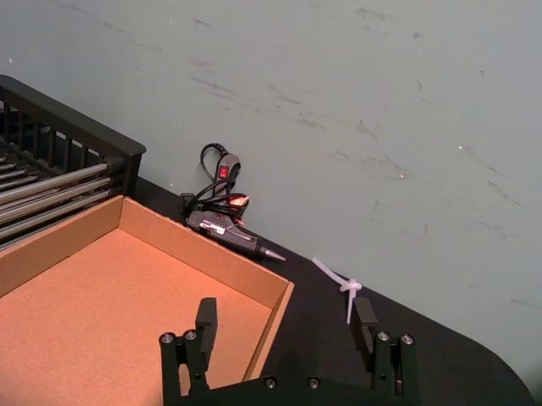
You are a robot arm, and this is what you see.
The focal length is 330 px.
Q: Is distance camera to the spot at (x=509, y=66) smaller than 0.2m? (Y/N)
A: N.
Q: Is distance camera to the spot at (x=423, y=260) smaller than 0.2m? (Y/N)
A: N.
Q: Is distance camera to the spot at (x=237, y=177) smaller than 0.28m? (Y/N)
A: N.
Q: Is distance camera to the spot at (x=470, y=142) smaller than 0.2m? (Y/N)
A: N.
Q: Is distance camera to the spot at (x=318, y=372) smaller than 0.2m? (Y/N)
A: N.
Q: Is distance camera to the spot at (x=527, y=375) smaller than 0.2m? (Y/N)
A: N.
